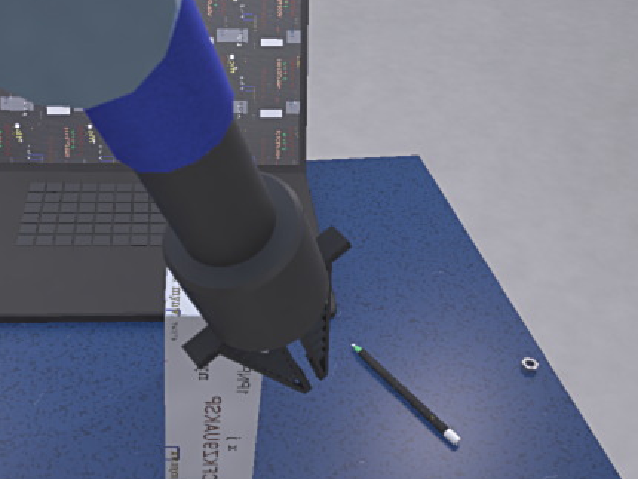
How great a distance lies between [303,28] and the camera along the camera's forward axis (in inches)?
37.70

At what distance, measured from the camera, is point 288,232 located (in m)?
0.331

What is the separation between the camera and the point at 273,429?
683 millimetres

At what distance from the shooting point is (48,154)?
92.0 cm

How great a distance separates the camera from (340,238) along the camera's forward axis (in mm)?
394

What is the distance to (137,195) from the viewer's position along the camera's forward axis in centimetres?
90.2

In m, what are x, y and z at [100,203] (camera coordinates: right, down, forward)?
(-0.235, -0.038, 0.882)

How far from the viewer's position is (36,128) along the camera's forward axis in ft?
3.001

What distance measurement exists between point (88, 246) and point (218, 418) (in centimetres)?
34.8

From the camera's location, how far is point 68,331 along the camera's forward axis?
74.4cm

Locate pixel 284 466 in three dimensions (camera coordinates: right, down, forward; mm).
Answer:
(-28, 178, 655)

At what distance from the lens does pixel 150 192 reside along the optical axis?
289 mm

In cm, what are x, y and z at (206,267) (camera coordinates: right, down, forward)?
(-4.5, 1.1, 33.0)
